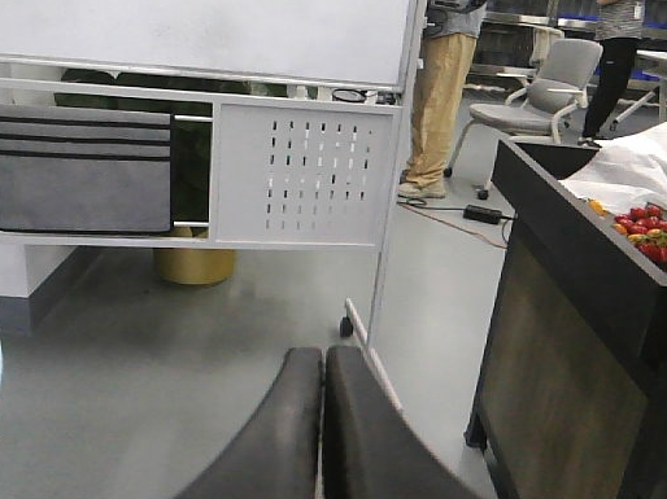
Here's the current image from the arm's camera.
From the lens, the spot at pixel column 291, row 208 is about 158.4 centimetres away.
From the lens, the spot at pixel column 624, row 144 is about 135.5 centimetres away.
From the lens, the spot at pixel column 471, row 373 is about 191.9 centimetres away.
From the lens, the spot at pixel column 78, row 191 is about 145.2 centimetres away.
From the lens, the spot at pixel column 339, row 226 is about 163.1 centimetres away.
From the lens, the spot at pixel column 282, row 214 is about 158.6 centimetres away.
